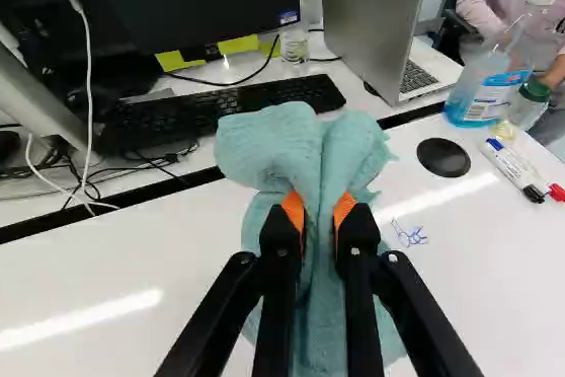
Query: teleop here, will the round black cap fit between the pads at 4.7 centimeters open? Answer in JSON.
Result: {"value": false}
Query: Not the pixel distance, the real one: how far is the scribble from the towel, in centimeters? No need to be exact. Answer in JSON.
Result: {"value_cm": 25}
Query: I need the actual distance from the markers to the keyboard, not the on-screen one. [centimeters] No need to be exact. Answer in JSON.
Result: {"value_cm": 55}
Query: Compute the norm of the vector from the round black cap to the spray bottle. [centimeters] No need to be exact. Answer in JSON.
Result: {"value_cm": 13}
